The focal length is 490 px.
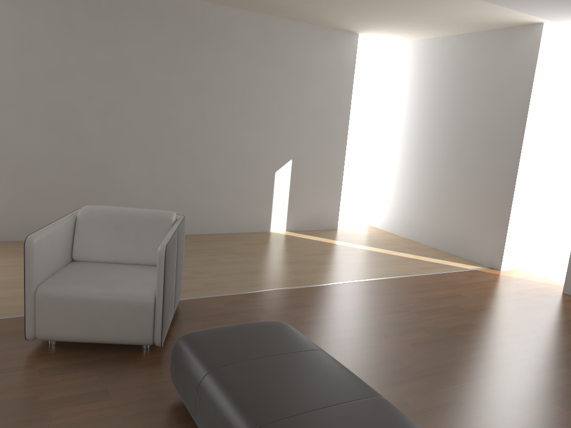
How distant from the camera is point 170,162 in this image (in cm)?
551

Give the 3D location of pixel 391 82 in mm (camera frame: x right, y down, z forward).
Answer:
(1471, -1828, 6884)

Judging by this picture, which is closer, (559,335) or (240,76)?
(559,335)

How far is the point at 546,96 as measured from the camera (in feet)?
17.0

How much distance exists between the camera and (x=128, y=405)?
2354mm

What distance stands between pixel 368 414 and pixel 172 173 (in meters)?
4.20

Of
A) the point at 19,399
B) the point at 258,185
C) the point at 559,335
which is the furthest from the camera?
the point at 258,185

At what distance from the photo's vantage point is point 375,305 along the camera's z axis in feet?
13.1

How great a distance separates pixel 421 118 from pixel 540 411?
4.43 meters

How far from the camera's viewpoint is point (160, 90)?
530cm

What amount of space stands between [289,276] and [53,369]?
2.33m

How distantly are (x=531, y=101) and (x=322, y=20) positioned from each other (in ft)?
8.15

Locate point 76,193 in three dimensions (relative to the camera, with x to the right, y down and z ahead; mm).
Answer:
(-2150, -215, 5091)

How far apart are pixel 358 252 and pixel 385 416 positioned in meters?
3.85

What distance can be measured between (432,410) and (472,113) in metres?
4.08

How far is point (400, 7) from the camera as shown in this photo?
486cm

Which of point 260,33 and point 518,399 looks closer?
point 518,399

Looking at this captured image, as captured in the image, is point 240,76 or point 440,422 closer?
point 440,422

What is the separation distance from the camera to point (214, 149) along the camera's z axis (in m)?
5.73

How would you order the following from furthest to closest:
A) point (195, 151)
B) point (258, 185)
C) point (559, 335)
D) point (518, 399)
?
point (258, 185)
point (195, 151)
point (559, 335)
point (518, 399)

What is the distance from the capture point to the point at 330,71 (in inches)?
247

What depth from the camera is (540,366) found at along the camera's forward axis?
316 cm

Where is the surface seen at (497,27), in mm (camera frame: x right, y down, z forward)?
(2276, -2012, 5319)
